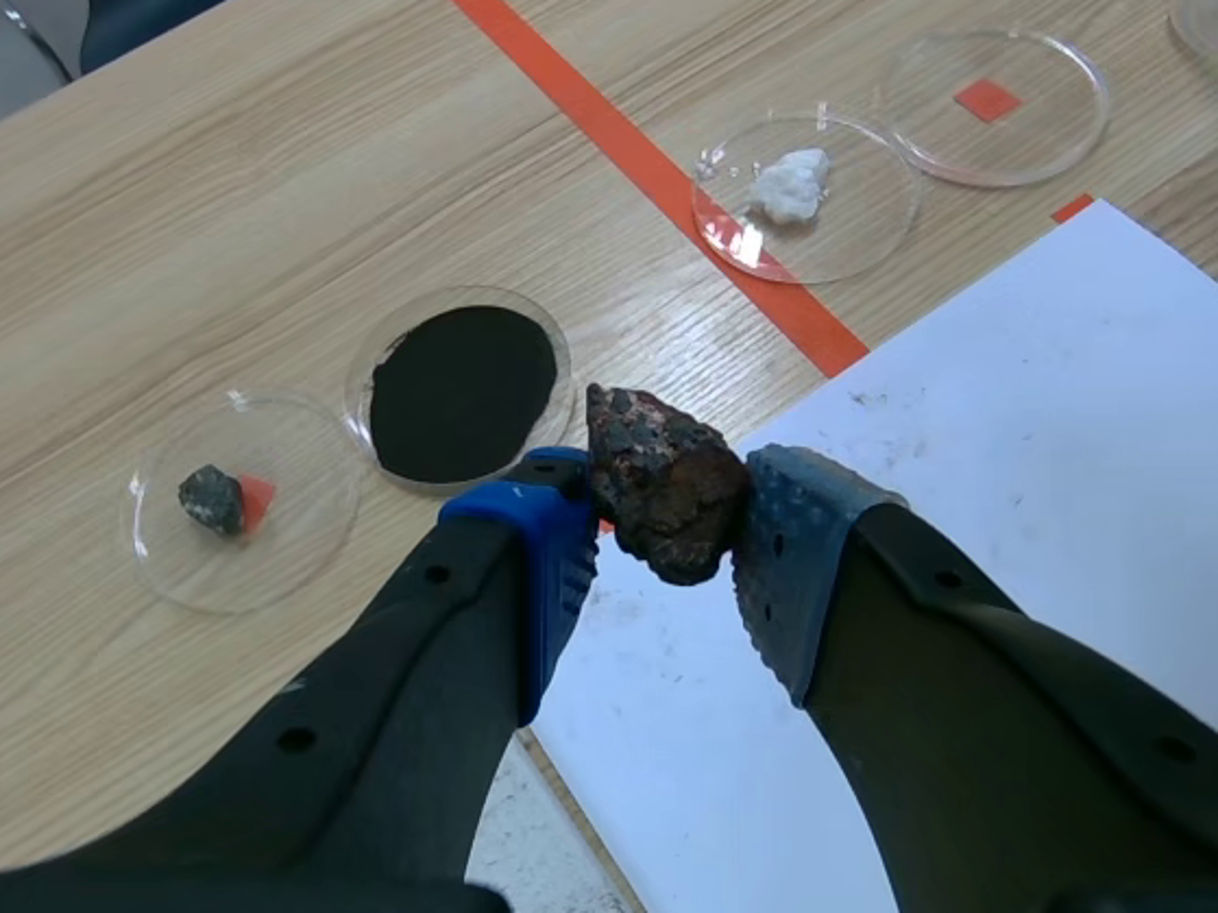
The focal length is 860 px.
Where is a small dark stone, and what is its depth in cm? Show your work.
Pixel: (208, 497)
Opposite edges: (211, 465), (211, 530)
Size in pixels = 530 − 465 = 65 px
Actual size ≈ 2.4 cm
Distance = focal length × actual size / size in pixels = 860 × 2.4 / 65 = 31.8 cm
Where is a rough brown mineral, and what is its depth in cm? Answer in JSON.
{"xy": [663, 484], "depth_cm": 13.9}
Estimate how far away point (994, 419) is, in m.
0.299
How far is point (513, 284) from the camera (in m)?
0.352
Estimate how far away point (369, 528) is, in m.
0.312
